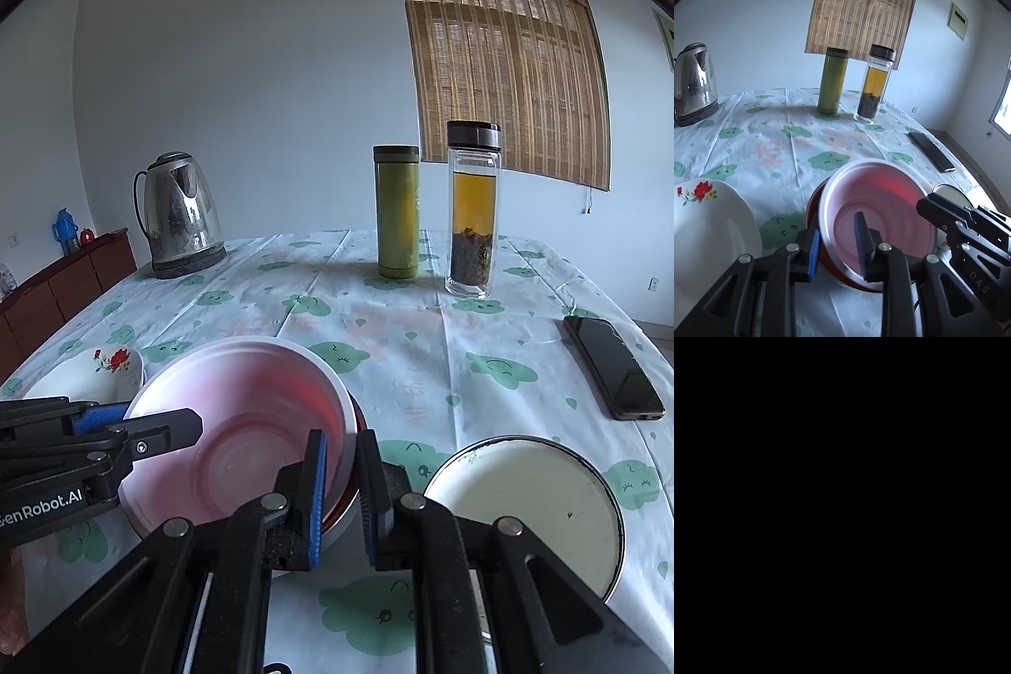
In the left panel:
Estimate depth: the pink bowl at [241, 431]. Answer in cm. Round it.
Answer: 18cm
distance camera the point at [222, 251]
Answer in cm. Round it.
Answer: 61cm
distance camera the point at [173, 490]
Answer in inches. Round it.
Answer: 5in
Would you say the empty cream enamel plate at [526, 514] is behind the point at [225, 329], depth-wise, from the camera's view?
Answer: No
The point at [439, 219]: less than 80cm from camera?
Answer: No
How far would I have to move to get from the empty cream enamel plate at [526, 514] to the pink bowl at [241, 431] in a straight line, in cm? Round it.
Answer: 17cm
